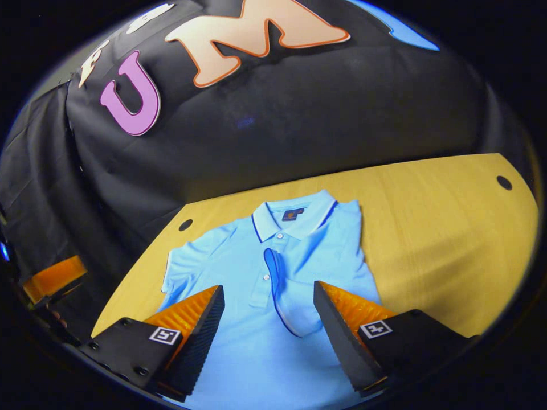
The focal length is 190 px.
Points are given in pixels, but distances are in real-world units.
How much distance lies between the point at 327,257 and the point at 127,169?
68.8 centimetres

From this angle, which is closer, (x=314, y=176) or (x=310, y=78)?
(x=310, y=78)

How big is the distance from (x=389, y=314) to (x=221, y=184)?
507 millimetres

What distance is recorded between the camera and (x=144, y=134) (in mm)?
400

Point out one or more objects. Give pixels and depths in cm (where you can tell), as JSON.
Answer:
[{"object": "light-blue cotton polo shirt", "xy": [266, 273], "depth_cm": 24.3}, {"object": "wooden table", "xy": [444, 239]}]

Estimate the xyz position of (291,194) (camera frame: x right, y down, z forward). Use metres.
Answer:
(0.040, -0.027, 0.408)

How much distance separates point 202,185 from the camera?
524mm

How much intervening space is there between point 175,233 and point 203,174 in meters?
0.213

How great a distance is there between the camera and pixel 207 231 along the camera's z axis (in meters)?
0.411

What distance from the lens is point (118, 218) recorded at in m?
0.647

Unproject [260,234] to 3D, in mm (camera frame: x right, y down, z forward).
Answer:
(-24, 62, 329)

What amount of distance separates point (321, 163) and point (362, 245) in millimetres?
248

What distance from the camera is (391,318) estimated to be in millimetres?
66

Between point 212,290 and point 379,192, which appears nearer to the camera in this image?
point 212,290

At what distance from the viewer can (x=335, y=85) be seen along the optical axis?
0.889 ft

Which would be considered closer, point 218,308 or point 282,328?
point 218,308

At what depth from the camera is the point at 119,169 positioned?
19.41 inches

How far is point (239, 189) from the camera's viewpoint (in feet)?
1.682
